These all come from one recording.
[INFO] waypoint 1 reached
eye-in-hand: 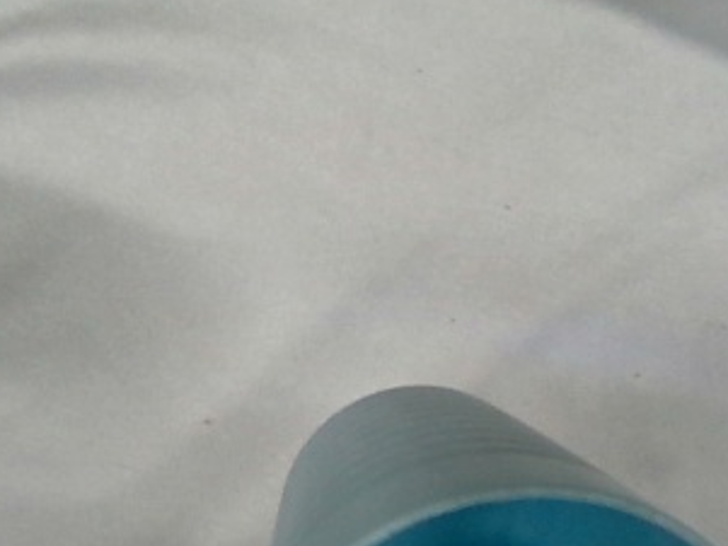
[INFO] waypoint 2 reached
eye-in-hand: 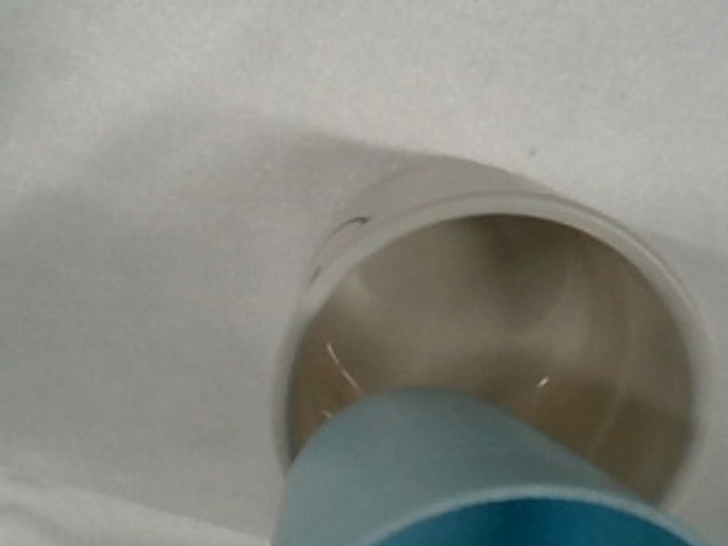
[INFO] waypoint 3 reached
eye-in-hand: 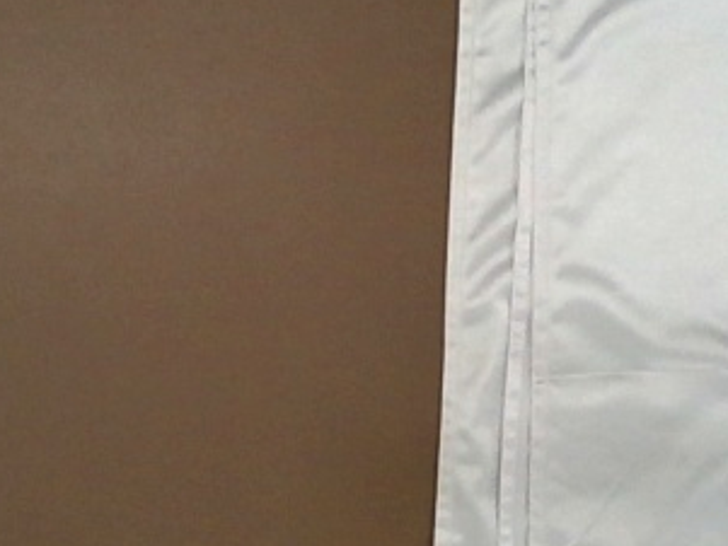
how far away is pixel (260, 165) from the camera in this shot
~61.4 cm.
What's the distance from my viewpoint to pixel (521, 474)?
~62.8 cm.
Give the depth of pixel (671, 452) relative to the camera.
~62.9 cm.
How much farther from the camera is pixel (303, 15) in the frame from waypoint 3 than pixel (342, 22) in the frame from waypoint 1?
26.9 cm.
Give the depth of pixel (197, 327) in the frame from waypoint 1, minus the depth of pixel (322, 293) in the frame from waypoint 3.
-26.7 cm.
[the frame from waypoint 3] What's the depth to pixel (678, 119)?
~61.5 cm.
